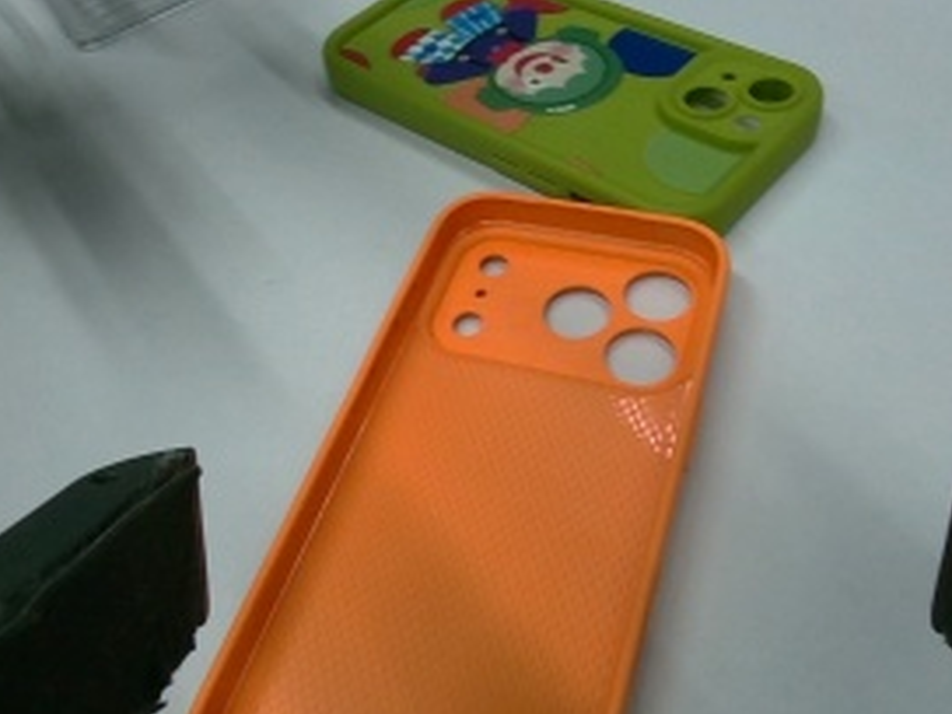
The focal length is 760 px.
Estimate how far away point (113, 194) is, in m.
0.24
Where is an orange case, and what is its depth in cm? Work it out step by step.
Position in the image: (488, 537)
Endpoints: (306, 486), (659, 574)
Size in the image = √((659 - 306)² + (574 - 486)²) = 364 px
Actual size ≈ 7.7 cm
Distance from the camera = focal length × actual size / size in the image = 760 × 7.7 / 364 = 16.1 cm
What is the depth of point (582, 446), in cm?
17.0
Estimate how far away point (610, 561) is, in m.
0.15
